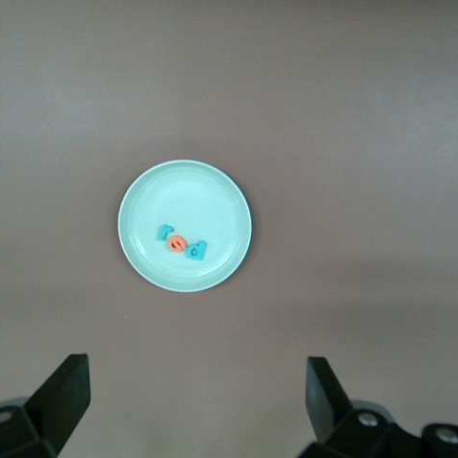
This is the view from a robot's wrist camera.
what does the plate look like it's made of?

plastic, by the look of it

by how far is the green plate at (148, 197) above or below the gripper axis in the wrist cam image
A rough figure will do. Say it as you would aloud.

Six centimetres up.

what sideways move puts the gripper in line with the green plate at (148, 197)? A rough figure will do. Say it as you would aloud.

Ten centimetres left.

how far till the fingertips are even with the green plate at (148, 197)
A rough figure will do. Say it as you would aloud.

Forty-one centimetres.

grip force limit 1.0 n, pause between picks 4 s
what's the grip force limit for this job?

the grip force limit is 1.0 n.

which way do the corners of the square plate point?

the plate is round, not square

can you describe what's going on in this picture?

a pale teal plate sits on a plain grey-brown surface with three small letter-like pieces on it, two blue and one orange. two dark gripper fingers poke in at the bottom corners, and they aren't holding anything.

